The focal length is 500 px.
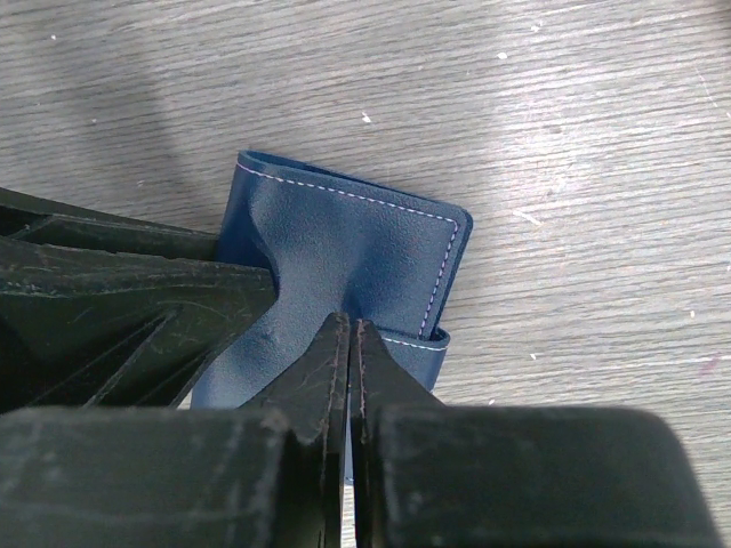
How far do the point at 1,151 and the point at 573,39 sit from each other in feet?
0.608

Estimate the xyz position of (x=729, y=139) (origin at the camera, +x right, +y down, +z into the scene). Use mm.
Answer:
(115, -42, 155)

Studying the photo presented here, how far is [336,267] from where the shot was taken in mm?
154

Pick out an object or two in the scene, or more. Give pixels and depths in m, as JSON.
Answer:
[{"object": "holder", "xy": [342, 234], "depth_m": 0.150}]

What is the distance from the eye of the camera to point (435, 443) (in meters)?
0.034

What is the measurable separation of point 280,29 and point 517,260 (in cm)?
10.6

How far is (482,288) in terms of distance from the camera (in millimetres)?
172

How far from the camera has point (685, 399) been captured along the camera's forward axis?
184 millimetres

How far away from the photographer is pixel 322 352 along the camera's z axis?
0.370 ft

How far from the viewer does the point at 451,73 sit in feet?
0.495

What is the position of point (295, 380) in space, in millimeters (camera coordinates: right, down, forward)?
(-14, 21, 96)

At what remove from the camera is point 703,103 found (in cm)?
15.2

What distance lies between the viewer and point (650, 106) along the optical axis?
0.153 meters

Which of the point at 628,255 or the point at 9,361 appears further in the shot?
the point at 628,255

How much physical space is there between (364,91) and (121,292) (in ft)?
0.303

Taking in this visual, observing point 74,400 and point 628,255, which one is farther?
point 628,255

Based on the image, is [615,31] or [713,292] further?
[713,292]

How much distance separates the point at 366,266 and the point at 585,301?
0.080 meters
